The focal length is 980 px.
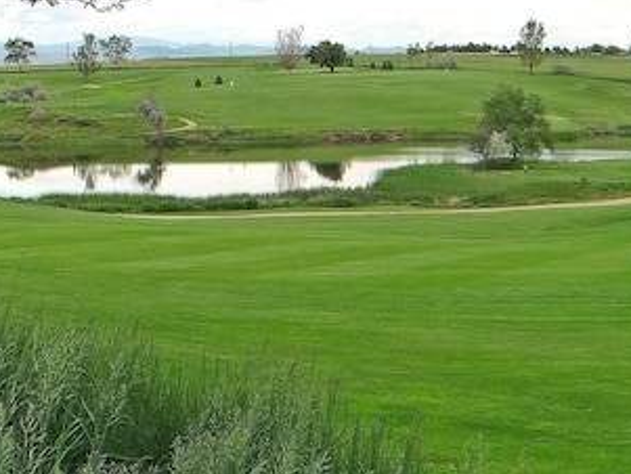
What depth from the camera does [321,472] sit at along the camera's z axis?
4377mm

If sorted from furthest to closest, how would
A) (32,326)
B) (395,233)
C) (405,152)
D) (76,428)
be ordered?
(405,152) → (395,233) → (32,326) → (76,428)

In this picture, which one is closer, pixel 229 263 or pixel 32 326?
pixel 32 326

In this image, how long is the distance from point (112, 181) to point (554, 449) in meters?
53.2

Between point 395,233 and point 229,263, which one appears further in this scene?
point 395,233

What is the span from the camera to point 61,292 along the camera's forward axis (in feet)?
38.8

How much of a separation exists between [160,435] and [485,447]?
1821 millimetres

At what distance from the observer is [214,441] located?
4.35 m

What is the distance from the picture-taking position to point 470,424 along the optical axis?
7.11 m

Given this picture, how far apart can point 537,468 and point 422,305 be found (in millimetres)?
6655

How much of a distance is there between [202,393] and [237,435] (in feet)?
4.39

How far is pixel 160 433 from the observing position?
5213mm

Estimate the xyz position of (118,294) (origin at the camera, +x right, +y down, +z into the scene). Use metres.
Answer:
(-2.47, 0.72, 12.24)

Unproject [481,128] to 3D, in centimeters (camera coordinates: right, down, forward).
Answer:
(1031, -682, 6243)

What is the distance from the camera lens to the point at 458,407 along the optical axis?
7.46 m

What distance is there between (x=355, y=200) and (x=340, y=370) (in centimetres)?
3861

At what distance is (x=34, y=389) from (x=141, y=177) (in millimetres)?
55813

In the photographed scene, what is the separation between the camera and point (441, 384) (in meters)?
8.11

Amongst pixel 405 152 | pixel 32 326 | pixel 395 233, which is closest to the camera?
pixel 32 326

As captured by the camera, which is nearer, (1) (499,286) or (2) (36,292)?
(2) (36,292)

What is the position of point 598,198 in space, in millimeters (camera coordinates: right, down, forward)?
(12714, -1832, 45856)

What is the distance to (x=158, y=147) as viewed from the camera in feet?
252

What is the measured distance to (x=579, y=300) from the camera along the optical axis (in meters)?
13.6
